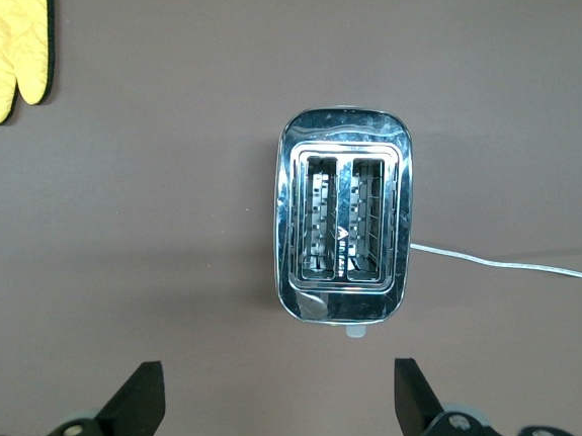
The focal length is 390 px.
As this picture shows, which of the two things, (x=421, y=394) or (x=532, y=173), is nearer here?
(x=421, y=394)

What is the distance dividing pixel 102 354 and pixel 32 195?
0.927 feet

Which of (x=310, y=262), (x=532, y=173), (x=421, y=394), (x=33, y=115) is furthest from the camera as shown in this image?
(x=33, y=115)

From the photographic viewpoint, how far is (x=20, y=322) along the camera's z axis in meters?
0.66

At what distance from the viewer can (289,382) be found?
2.098ft

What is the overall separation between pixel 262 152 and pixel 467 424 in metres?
0.55

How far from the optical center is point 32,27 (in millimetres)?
608

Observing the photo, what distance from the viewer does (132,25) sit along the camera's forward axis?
0.62 m

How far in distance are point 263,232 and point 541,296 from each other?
0.46 m

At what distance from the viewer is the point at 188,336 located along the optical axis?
64.4cm

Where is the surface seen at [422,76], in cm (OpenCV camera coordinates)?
(20.2, -21.7, 59.5)

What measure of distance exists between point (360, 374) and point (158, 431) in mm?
354

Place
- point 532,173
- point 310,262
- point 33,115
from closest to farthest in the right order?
1. point 310,262
2. point 532,173
3. point 33,115

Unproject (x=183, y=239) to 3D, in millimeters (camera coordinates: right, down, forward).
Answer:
(-171, 34, 634)

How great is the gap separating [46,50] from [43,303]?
40.2 centimetres

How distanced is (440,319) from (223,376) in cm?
36.8

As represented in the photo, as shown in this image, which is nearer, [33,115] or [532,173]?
[532,173]

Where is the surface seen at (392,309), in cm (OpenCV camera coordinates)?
(11.7, 10.5, 44.5)

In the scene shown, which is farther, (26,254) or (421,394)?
(26,254)

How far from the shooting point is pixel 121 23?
0.62 meters

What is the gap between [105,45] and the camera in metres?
0.62

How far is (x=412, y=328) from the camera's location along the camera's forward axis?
0.62m

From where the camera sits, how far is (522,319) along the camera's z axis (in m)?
0.61
